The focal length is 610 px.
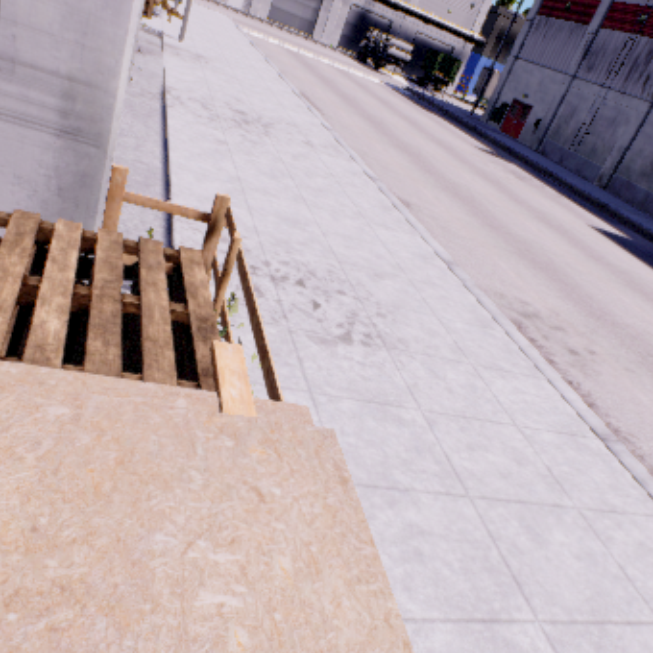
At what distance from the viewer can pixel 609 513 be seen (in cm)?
591

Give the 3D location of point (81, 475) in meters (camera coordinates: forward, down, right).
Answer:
(1.87, 0.46, -0.75)

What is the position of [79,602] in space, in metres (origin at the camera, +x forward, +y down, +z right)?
(1.51, 0.70, -0.62)

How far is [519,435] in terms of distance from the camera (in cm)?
667

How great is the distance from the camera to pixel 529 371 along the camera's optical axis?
27.4 ft

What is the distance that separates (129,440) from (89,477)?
0.74ft

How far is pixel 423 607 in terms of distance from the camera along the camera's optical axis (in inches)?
159

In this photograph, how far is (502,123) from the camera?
47.8 m

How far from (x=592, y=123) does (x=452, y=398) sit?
37283 mm

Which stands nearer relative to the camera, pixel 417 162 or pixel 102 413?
pixel 102 413

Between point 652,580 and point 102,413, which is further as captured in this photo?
point 652,580

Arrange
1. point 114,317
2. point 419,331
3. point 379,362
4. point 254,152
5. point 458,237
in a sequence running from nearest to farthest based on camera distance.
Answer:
1. point 114,317
2. point 379,362
3. point 419,331
4. point 254,152
5. point 458,237

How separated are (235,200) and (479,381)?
5.17 metres

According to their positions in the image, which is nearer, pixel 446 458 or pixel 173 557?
pixel 173 557

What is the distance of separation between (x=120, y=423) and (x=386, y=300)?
6.88 meters

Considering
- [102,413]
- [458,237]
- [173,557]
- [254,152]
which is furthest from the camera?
[458,237]

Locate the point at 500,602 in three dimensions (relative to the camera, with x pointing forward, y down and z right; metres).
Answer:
(4.35, 2.02, 1.27)

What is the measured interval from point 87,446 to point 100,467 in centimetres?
10

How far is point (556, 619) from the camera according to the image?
4.38 meters

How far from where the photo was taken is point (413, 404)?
21.2 feet

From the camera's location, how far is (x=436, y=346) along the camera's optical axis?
799 cm

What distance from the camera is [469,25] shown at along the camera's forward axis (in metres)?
71.3

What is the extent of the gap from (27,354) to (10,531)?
66.1 inches
